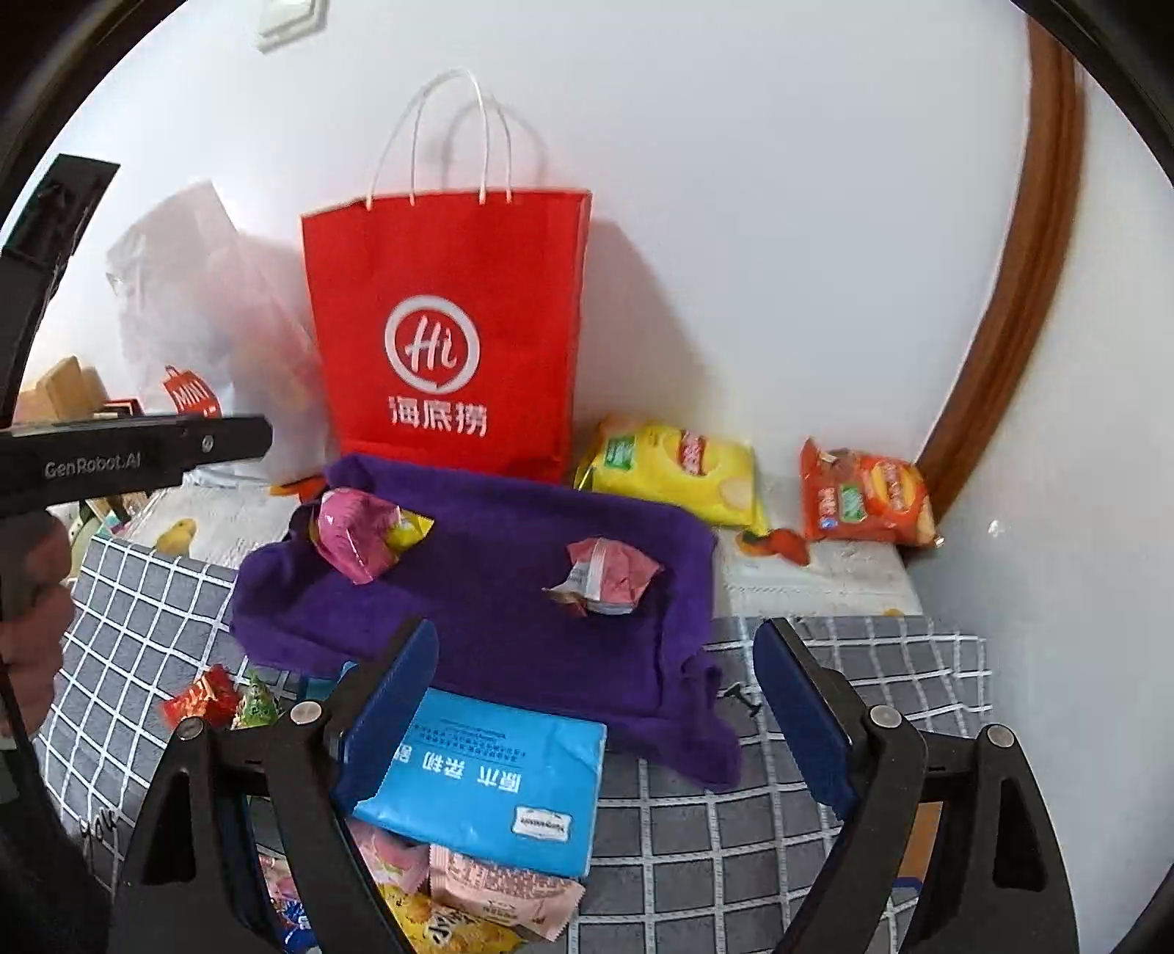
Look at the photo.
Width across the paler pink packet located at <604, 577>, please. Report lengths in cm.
roughly 5.6 cm
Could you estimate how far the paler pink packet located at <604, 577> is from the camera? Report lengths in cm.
It's about 30.1 cm away.
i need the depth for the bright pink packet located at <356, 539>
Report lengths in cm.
That's 29.0 cm.
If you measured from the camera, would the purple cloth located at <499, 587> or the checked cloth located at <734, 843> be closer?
The closer one is the checked cloth.
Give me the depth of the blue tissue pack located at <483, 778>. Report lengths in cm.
Roughly 18.4 cm from the viewpoint.
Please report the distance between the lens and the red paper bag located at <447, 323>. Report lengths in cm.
I'd say 31.2 cm.
